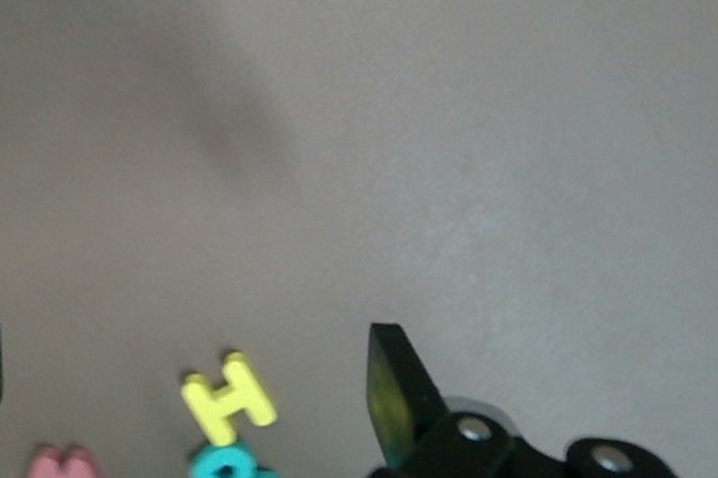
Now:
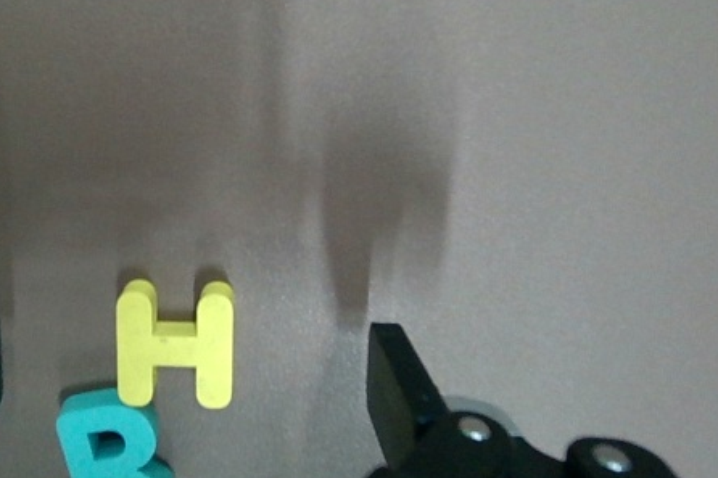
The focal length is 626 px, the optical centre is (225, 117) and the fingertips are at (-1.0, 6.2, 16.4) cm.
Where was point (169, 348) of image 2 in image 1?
[225, 403]
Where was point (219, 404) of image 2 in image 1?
[270, 421]
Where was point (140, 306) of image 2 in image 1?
[197, 389]
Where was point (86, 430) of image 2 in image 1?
[209, 471]
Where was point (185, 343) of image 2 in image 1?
[232, 396]
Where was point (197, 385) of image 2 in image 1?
[251, 417]
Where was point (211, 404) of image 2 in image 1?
[265, 423]
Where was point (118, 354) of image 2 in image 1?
[199, 420]
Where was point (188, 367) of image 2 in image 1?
[240, 409]
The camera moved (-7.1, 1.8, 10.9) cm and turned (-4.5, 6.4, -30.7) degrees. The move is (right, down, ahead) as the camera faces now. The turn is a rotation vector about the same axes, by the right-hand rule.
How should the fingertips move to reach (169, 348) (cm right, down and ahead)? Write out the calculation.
In image 1: (225, 403)
Lens distortion: small
Without the rotation = (225, 403) rotated by (4.5, -6.4, 30.7) degrees = (27, 295)
Shift in x = 27 - 169 = -142 px
Pixels from centre = 27 - 225 = -198 px
Depth = (focal length * move right - pixels from centre * move ahead) / shift = (626 * (-7.1) - (-198) * 10.9) / (-142) = (-4444.6 - (-2158.2)) / (-142) = -2286.4 / (-142) = 16.1 cm
Right of the camera = (x - centre x) * depth / focal length = (169 - 225) * 16.1 / 626 = -1.4 cm
Down from the camera = (y - centre y) * depth / focal length = (348 - 117) * 16.1 / 626 = 5.9 cm
Offset = (right, down, depth) - fingertips = (-1.4, 5.9, 16.1) - (-1.0, 6.2, 16.4) = (-0.4, -0.3, -0.3) cm
If I closed now, would that point be between the fingertips? yes
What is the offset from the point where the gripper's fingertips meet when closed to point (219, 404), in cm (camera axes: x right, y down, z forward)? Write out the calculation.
In image 1: (270, 421)
Lens distortion: small
Without the rotation = (270, 421) rotated by (4.5, -6.4, 30.7) degrees = (58, 331)
Shift in x = 58 - 219 = -161 px
Pixels from centre = 58 - 225 = -167 px
Depth = (focal length * move right - pixels from centre * move ahead) / shift = (626 * (-7.1) - (-167) * 10.9) / (-161) = (-4444.6 - (-1820.3)) / (-161) = -2624.3 / (-161) = 16.3 cm
Right of the camera = (x - centre x) * depth / focal length = (219 - 225) * 16.3 / 626 = -0.2 cm
Down from the camera = (y - centre y) * depth / focal length = (404 - 117) * 16.3 / 626 = 7.5 cm
Offset = (right, down, depth) - fingertips = (-0.2, 7.5, 16.3) - (-1.0, 6.2, 16.4) = (0.8, 1.3, -0.1) cm
If I closed now, would that point be between the fingertips? maybe
